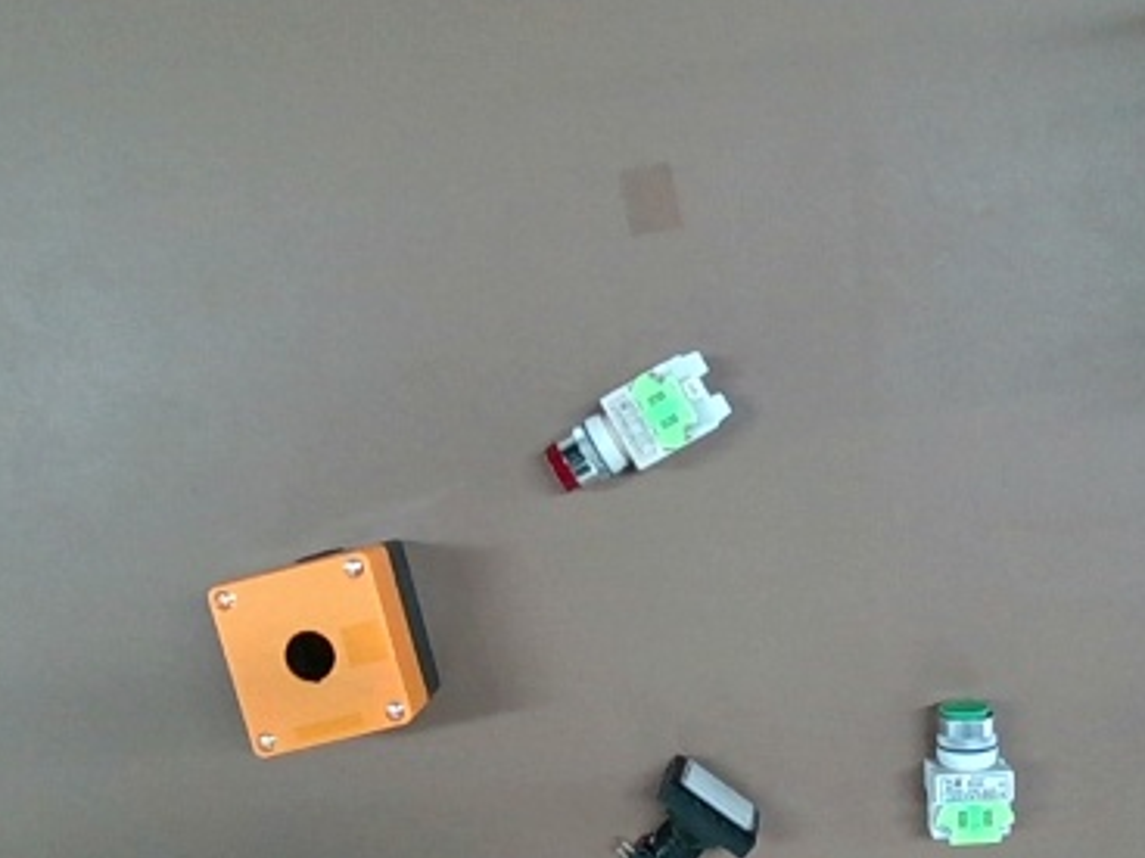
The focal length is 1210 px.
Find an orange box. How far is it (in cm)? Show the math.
Position in the image: (322, 632)
Endpoints: (301, 559), (351, 736)
Span in the image = sqrt((351 - 301)^2 + (736 - 559)^2) = 184 px
True span: about 7.8 cm
Depth = focal length * true span / span in the image = 1210 * 7.8 / 184 = 51.3 cm
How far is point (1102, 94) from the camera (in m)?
0.55
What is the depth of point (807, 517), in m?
0.57
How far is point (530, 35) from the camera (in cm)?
54.0
